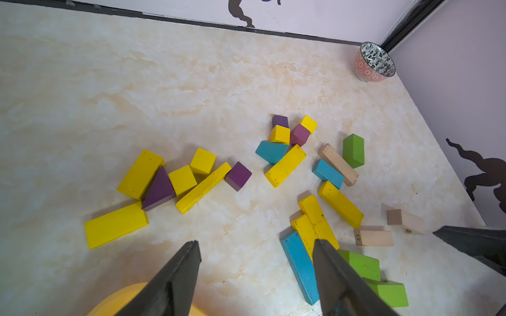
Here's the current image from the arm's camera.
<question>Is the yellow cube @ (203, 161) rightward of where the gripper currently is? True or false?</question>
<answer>false</answer>
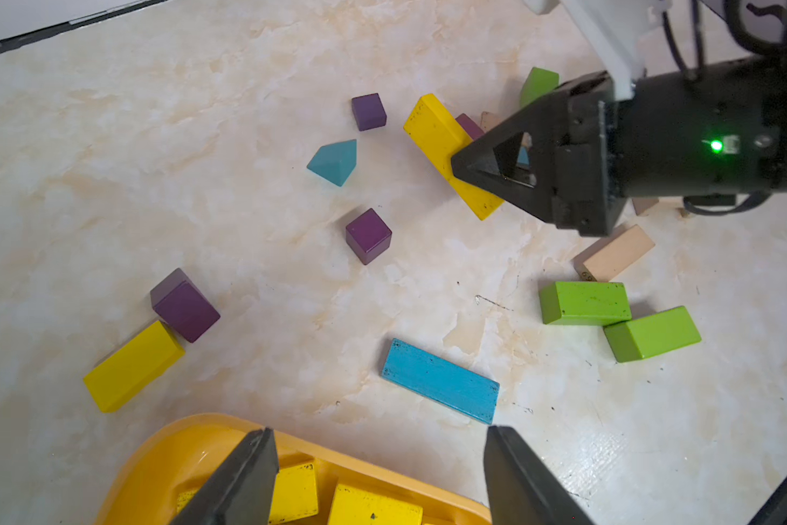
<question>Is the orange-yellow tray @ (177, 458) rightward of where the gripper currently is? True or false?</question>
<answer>false</answer>
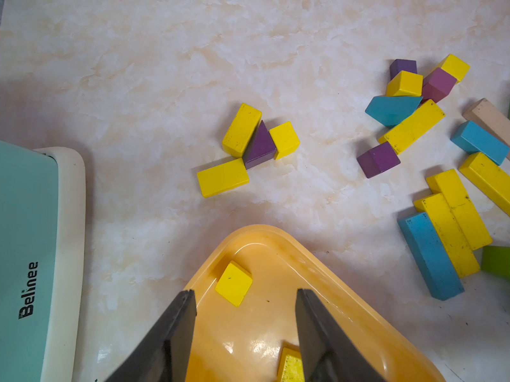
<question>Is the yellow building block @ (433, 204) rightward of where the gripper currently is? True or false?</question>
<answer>true</answer>
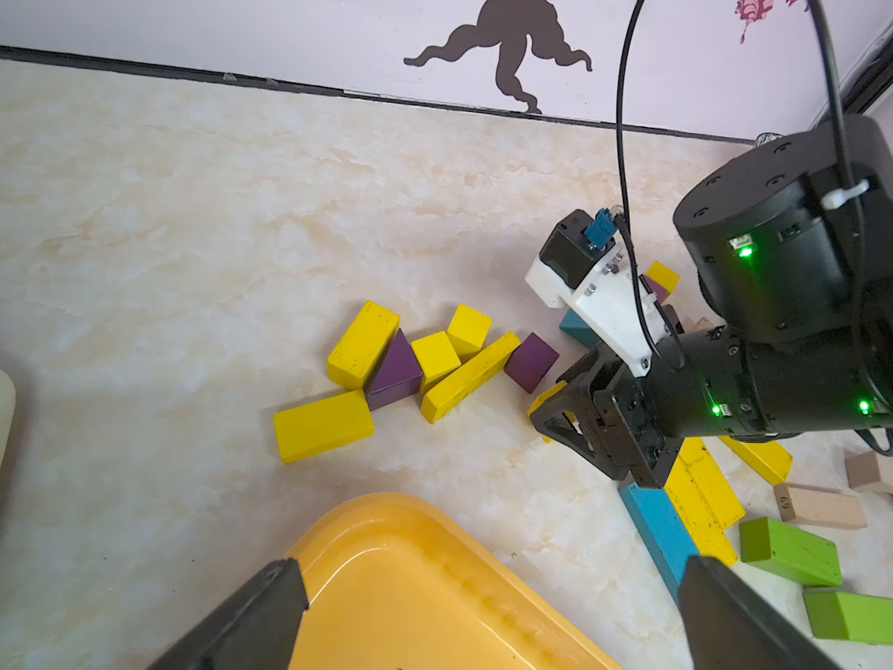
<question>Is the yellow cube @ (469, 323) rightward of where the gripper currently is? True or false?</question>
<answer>false</answer>
